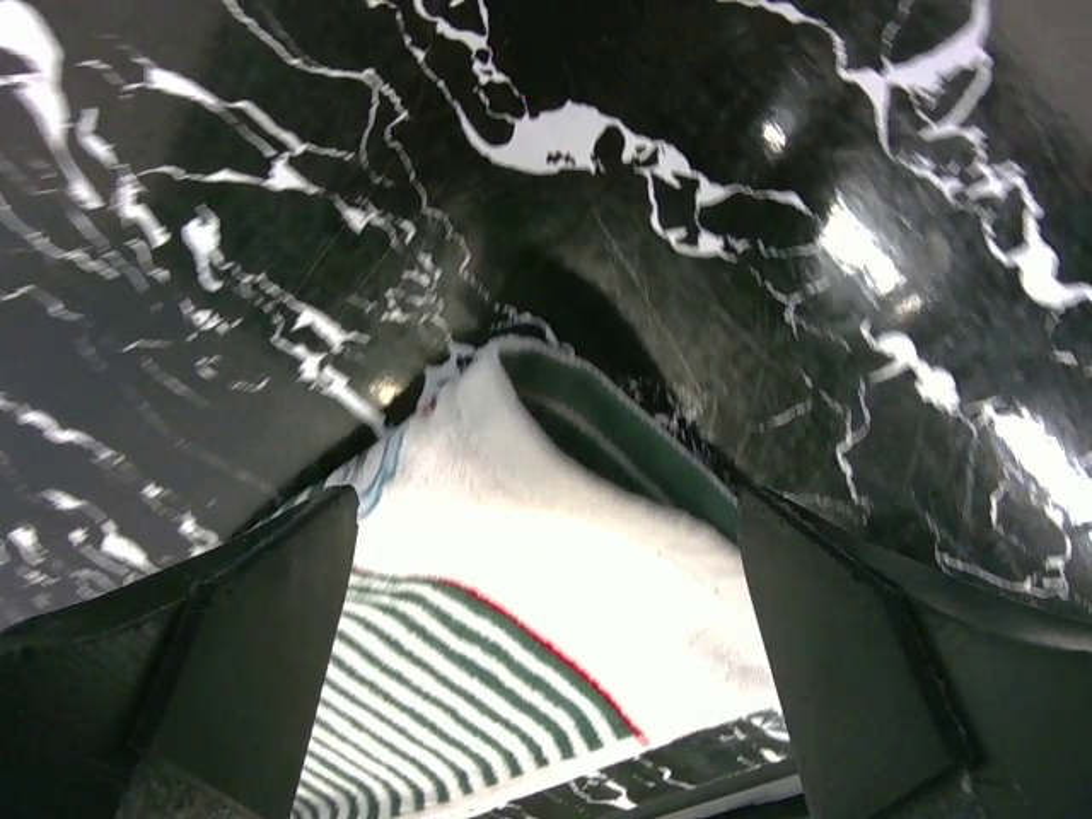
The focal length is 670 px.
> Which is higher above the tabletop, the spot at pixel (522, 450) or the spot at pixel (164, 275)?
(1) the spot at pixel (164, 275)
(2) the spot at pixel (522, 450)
(2) the spot at pixel (522, 450)
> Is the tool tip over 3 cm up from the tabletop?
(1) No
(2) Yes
(2) Yes
